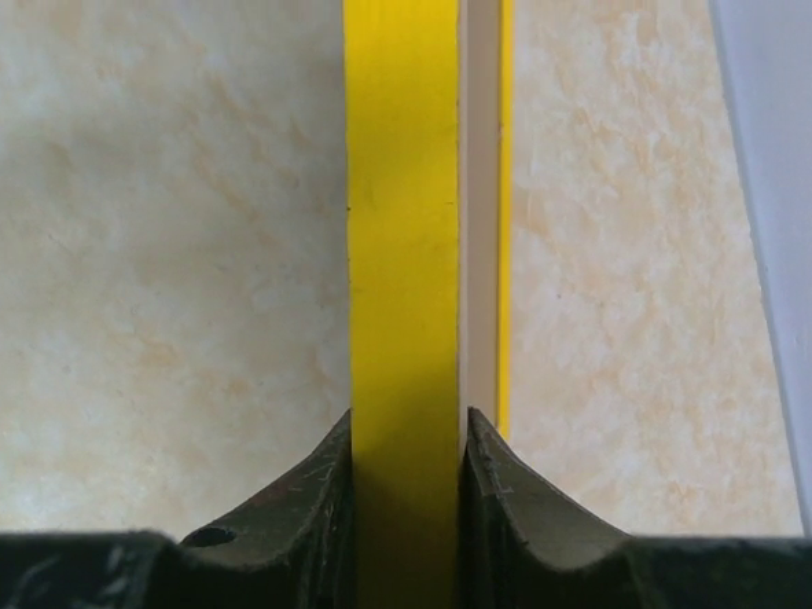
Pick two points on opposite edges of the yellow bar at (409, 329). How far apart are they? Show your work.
Physical span: about 1.9 cm
Endpoints: (351, 330), (457, 329)
Span in pixels = sqrt((457 - 351)^2 + (330 - 329)^2) = 106 px
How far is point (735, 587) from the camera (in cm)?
3.1
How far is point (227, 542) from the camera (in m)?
0.068
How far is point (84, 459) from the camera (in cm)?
32.7
